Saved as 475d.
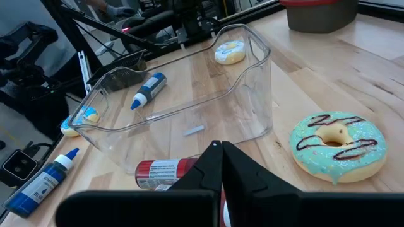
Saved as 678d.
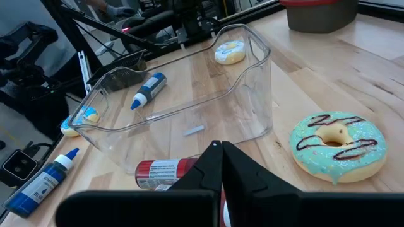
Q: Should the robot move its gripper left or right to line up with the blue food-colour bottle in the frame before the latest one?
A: left
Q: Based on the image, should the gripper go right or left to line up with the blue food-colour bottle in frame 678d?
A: left
